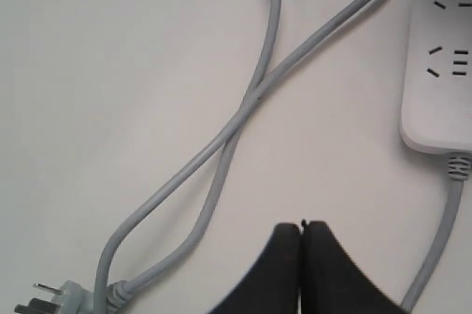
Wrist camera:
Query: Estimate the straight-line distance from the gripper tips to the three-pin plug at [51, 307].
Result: 23.9 centimetres
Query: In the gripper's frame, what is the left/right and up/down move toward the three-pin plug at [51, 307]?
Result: left: 15.5 centimetres and down: 12.1 centimetres
